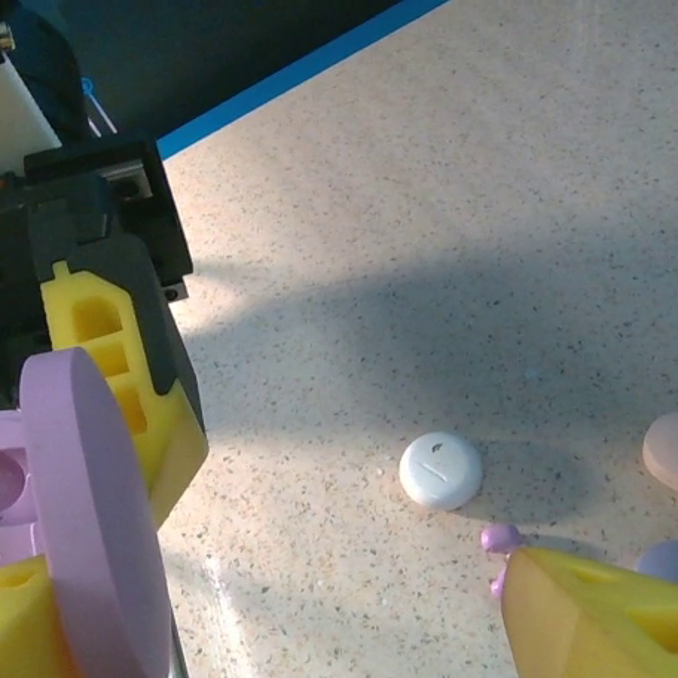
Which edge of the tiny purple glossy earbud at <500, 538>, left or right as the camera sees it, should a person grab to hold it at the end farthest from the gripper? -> Right.
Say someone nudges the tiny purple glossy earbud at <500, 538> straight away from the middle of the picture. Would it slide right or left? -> Right.
